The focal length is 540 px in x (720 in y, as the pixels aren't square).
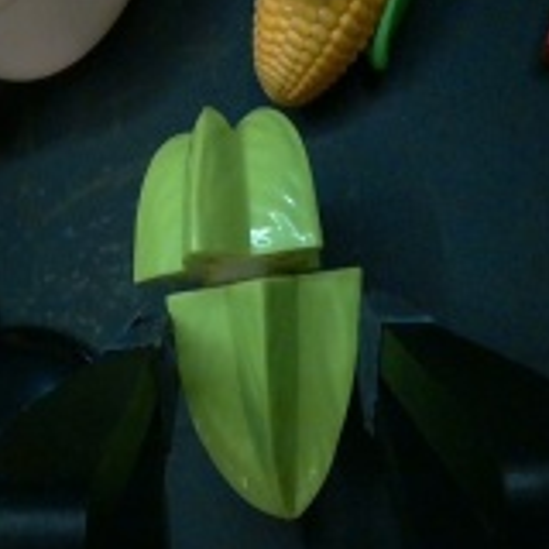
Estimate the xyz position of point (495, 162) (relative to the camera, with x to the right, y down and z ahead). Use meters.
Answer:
(0.065, -0.025, 0.162)

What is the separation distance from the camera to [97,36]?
0.641 feet

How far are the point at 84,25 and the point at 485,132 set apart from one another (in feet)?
0.452

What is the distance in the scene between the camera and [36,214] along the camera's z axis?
0.206 metres

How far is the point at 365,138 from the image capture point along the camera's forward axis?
0.173 m

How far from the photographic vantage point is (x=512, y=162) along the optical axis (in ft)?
0.527

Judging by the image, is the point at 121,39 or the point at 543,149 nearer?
the point at 543,149

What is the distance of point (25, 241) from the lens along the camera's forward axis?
20.6 cm

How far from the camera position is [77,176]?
0.662 feet

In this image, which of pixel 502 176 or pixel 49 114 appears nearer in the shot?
pixel 502 176

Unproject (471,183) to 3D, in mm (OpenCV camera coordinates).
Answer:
(58, -20, 163)

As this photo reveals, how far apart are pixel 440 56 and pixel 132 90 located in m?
0.109

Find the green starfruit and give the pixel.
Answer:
(262, 331)

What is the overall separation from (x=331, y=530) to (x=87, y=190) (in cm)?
12.5

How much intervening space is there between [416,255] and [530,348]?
36 millimetres

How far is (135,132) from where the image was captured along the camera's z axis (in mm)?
197

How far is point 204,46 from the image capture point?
0.631 ft

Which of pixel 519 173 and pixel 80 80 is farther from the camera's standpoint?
pixel 80 80
